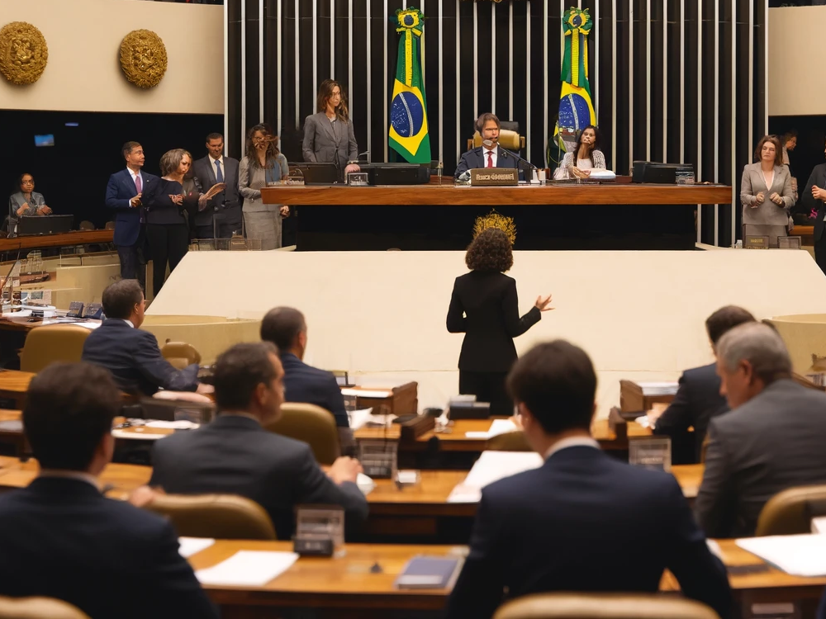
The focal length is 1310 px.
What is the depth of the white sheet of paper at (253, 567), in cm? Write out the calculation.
Edges: (196, 571), (285, 571)
Physical size: about 20.3 cm
Size in the image = 285 - 196 = 89 px
Distance = focal length * physical size / size in the image = 1310 * 20.3 / 89 = 298.8 cm
